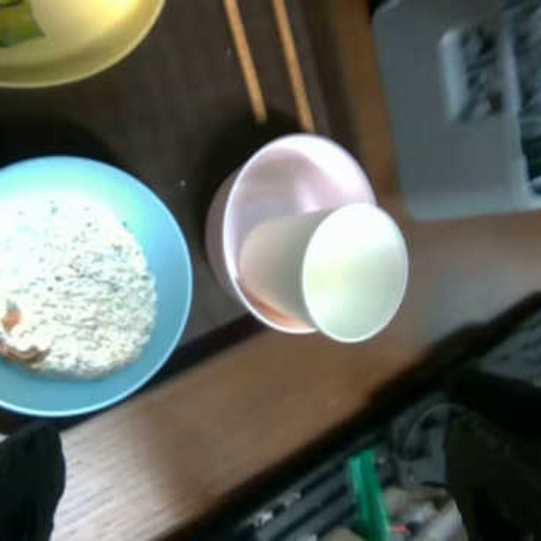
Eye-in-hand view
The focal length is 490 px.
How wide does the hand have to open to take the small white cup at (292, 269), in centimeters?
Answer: 9.2 centimeters
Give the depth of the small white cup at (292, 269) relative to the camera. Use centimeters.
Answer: 25.4 centimeters
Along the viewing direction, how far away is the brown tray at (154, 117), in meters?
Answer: 0.287 meters
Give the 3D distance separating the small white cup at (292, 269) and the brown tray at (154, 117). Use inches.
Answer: 4.9 inches
